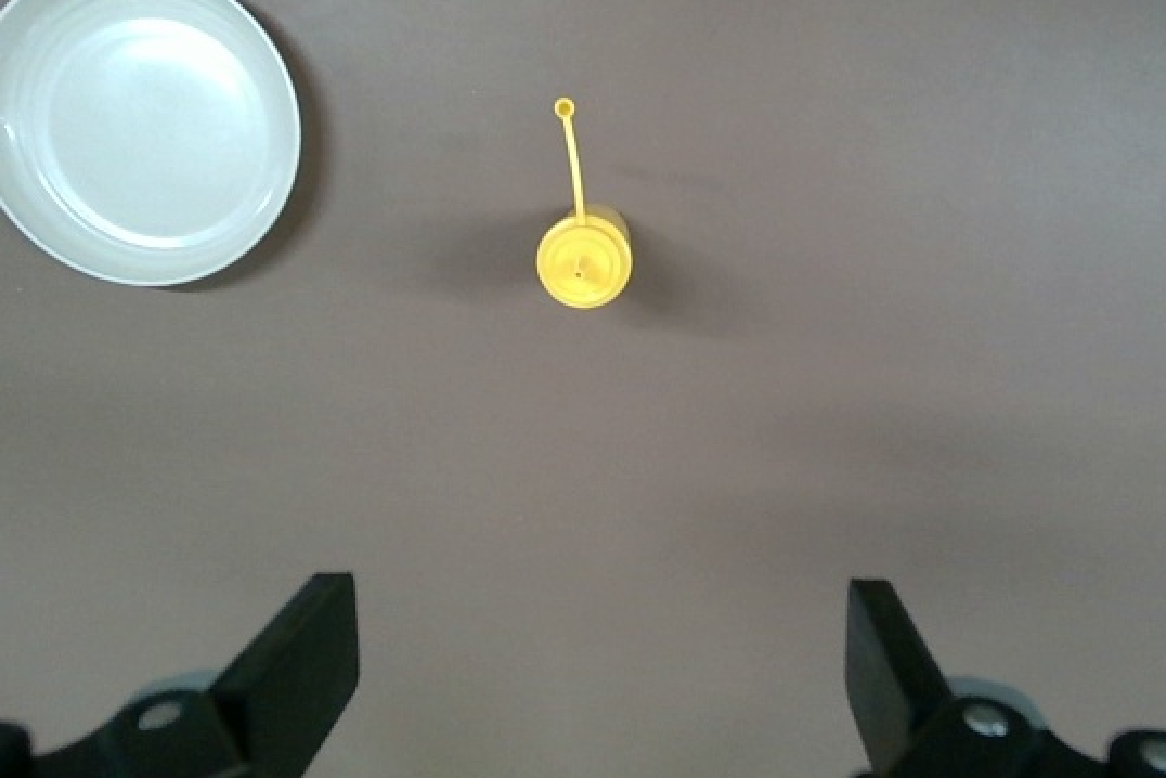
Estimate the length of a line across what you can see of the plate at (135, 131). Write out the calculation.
True size ≈ 19.9 cm
Opposite edges: (13, 0), (255, 242)
Apparent size = √((255 − 13)² + (242 − 0)²) = 342 px
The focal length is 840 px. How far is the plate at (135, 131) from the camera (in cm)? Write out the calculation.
Depth = focal length × true size / apparent size = 840 × 19.9 / 342 = 48.9 cm
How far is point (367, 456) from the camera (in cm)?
57.5
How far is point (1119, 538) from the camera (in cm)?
60.7
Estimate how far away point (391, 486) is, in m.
0.579
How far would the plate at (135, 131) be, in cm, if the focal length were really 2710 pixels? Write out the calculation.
Depth = focal length × true size / apparent size = 2710 × 19.9 / 342 = 157.7 cm
